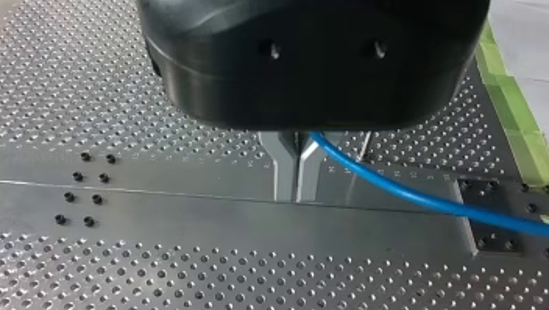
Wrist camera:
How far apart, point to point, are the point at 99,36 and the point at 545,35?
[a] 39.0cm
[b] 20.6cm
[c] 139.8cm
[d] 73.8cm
[d]
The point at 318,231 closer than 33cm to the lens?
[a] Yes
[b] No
[b]
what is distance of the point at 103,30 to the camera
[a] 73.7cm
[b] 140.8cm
[a]
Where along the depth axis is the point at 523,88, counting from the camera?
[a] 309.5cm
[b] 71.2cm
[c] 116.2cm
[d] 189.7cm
[b]
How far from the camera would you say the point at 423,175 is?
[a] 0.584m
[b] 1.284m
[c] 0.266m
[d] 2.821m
[a]
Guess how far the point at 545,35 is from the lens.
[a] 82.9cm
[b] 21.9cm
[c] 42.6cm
[a]
